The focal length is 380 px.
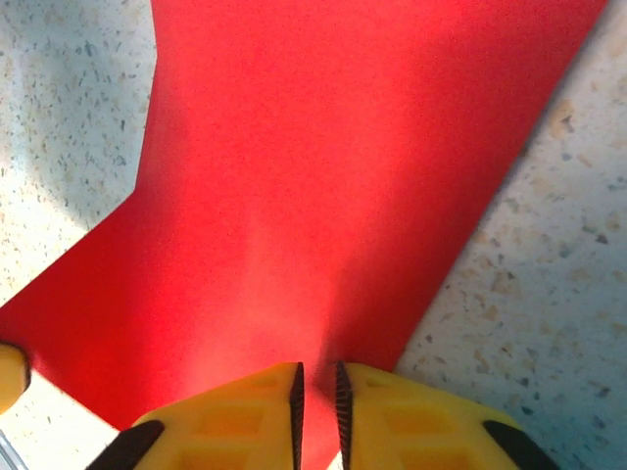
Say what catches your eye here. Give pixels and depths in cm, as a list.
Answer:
- paper [323, 196]: 8.6 cm

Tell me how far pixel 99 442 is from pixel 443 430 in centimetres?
17.8

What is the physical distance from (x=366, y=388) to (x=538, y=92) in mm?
61

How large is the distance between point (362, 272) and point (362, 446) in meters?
0.036

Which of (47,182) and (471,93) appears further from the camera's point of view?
(47,182)

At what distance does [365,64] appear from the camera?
0.076 meters

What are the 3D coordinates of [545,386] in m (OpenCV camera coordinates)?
(0.042, 0.027, 0.070)

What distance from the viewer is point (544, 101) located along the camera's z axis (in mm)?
62

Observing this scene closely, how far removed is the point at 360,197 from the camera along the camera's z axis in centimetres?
8.1

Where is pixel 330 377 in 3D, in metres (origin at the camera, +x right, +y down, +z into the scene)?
(0.004, 0.034, 0.094)

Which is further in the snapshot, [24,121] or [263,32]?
[24,121]

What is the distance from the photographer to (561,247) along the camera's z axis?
65 millimetres

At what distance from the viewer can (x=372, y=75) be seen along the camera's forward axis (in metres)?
0.076

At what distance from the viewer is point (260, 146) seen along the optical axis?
94 mm

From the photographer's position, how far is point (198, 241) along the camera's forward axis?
0.367ft

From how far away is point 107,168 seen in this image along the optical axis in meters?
0.134

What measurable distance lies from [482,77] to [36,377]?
0.251 metres

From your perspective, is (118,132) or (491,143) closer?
(491,143)
